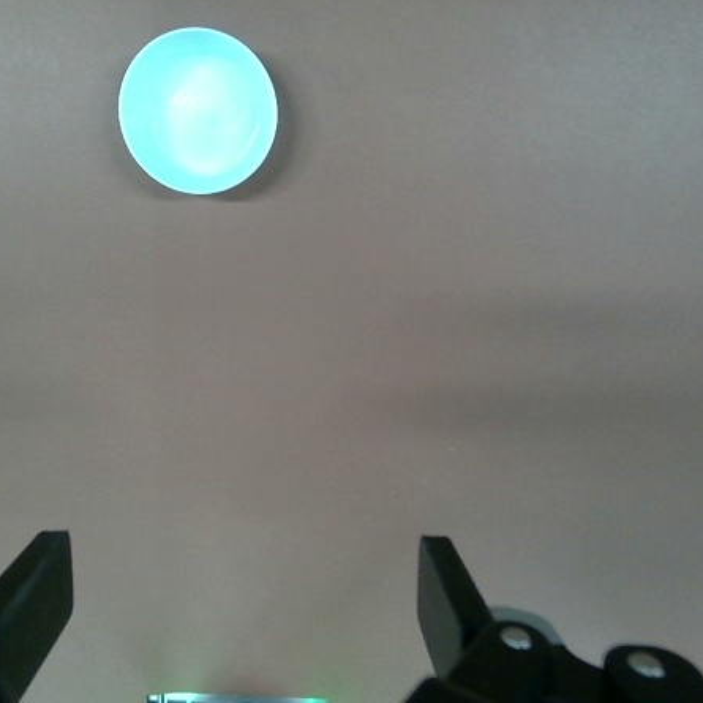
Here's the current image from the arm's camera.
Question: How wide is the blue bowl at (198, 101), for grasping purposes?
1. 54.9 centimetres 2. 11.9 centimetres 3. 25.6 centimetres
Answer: 2

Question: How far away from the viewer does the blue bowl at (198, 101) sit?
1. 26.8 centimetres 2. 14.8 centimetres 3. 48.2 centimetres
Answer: 3

